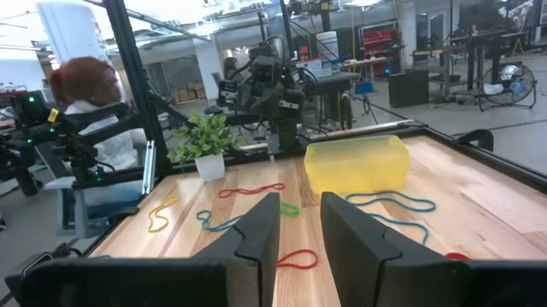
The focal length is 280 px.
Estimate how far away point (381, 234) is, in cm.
7.1
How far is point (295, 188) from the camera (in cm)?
56.9
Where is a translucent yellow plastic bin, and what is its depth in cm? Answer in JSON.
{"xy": [354, 165], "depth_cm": 49.4}
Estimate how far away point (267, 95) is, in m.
0.572
